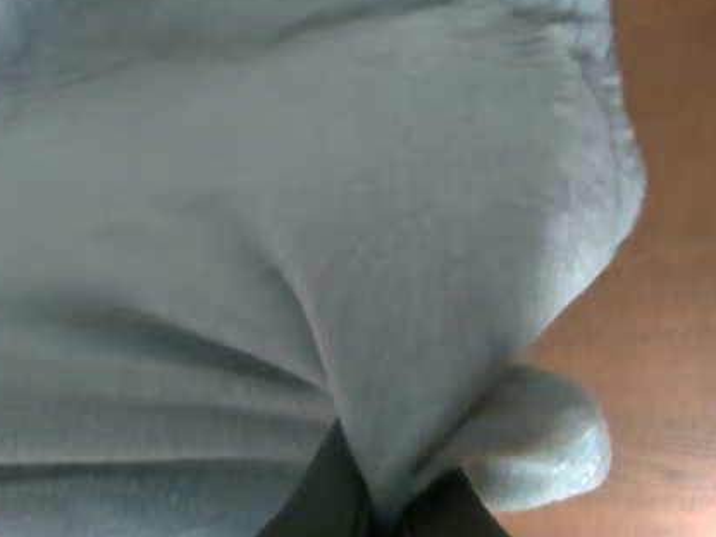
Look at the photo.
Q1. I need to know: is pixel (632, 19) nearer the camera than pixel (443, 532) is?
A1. nope

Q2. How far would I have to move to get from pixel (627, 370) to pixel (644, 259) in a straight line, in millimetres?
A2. approximately 70 mm

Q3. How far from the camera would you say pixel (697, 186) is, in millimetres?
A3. approximately 325 mm

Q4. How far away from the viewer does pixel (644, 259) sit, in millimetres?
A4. approximately 335 mm

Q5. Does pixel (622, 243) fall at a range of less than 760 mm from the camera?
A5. yep

